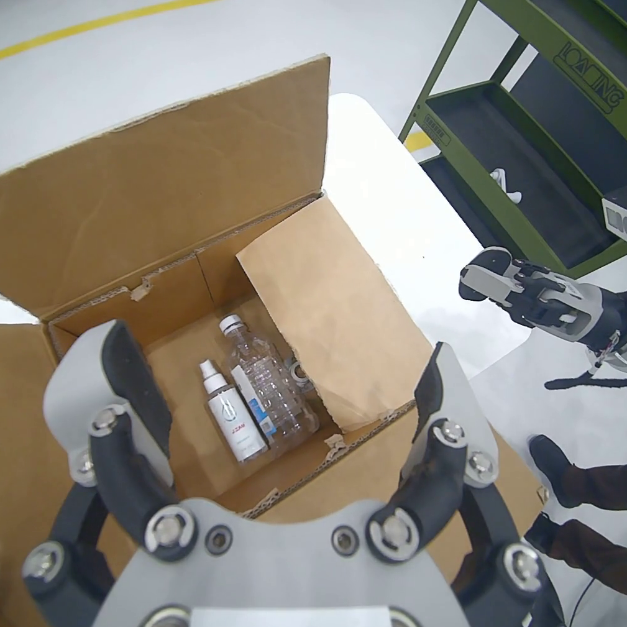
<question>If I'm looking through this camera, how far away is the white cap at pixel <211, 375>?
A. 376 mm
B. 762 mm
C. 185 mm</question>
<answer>A.</answer>
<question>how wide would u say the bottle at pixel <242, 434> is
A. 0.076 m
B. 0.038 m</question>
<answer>B.</answer>
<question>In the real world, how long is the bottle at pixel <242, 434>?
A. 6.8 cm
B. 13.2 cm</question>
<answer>B.</answer>
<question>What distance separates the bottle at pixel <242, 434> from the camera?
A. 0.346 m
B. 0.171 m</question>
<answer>A.</answer>
